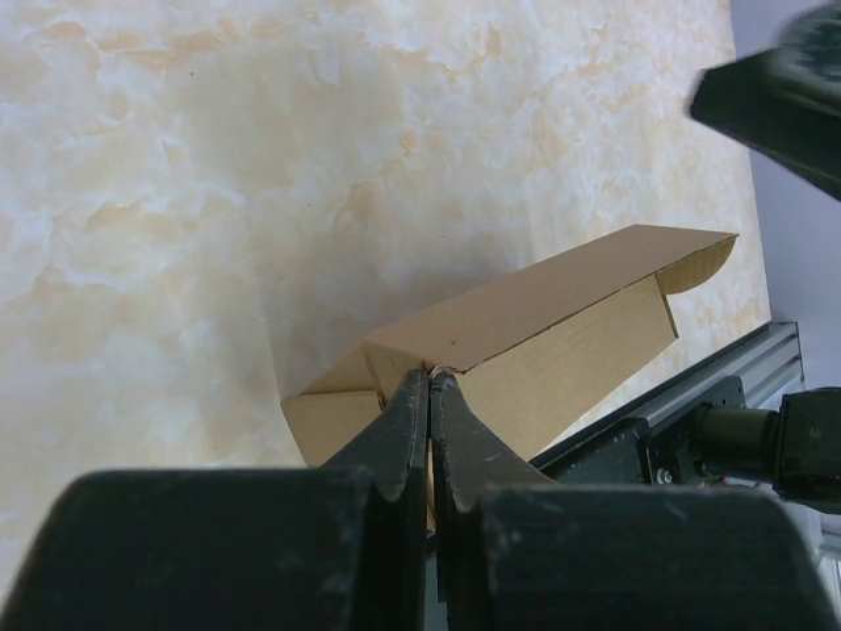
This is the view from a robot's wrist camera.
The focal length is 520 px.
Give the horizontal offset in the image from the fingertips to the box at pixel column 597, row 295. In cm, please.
6.1cm to the right

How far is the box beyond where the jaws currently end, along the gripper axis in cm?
4.6cm

